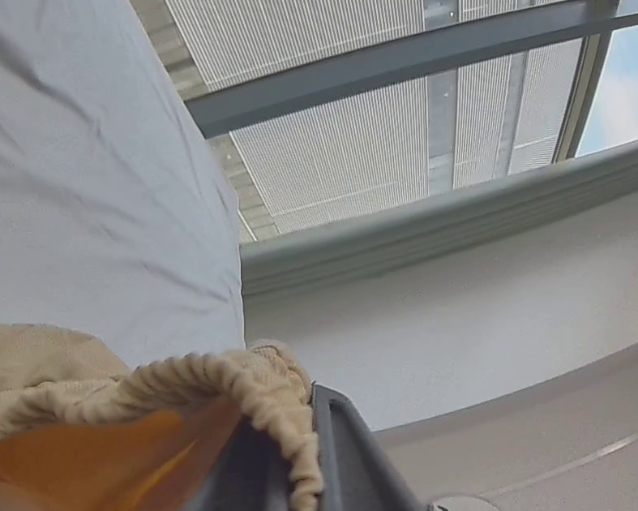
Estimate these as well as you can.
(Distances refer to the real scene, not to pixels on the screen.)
Find the distance between the spot at (100, 73) and the spot at (146, 159).

0.22 m.

Please tell me the depth of the spot at (617, 105) as seen from the camera.

1.79 m.

The spot at (604, 500) — depth?

2.05 m.

